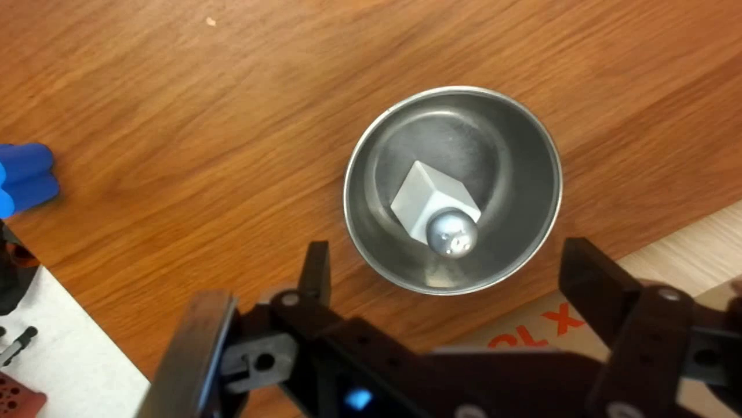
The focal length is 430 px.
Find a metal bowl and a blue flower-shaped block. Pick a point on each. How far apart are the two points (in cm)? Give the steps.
Metal bowl: pixel (459, 128), depth: about 26.5 cm
Blue flower-shaped block: pixel (29, 186), depth: about 24.8 cm
Gap in the image plane: about 25.7 cm
Depth gap = 26.5 - 24.8 = 1.7 cm
Straight-line distance = sqrt(gap in the image plane^2 + depth gap^2) = sqrt(25.7^2 + 1.7^2) = 25.8 cm
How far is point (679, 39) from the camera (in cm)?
25.5
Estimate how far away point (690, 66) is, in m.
0.260
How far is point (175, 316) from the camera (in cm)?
30.5
